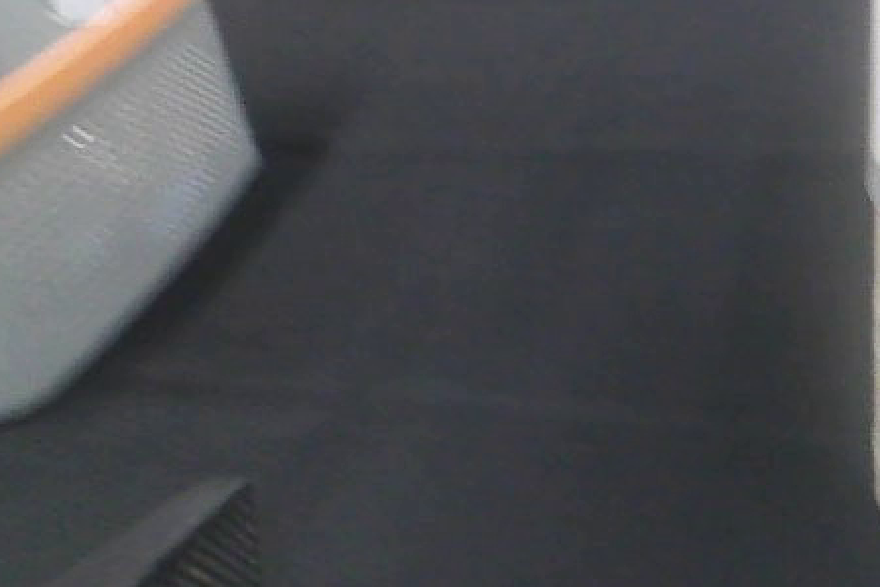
The grey perforated basket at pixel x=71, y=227 has a depth from the camera of forty-seven centimetres.
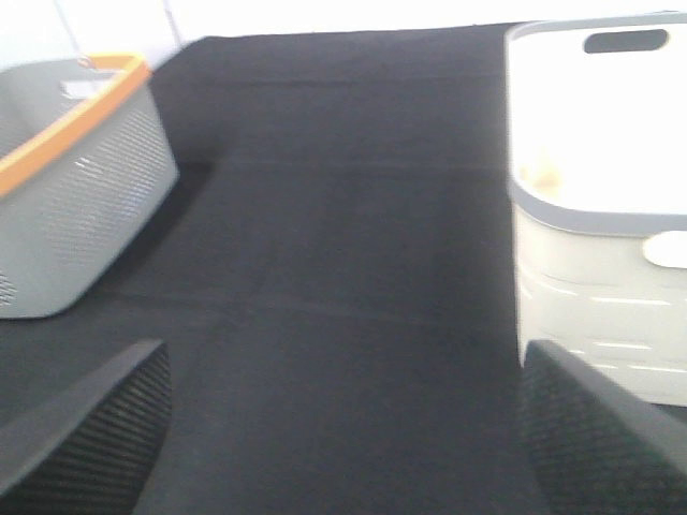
The white bin at pixel x=616, y=278 has a depth from the camera of thirty-six centimetres.
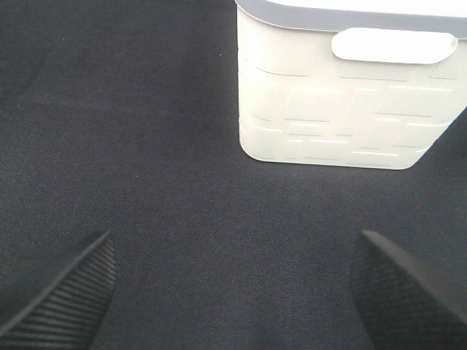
The white bin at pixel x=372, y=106 has a depth from the camera of thirty-three centimetres.
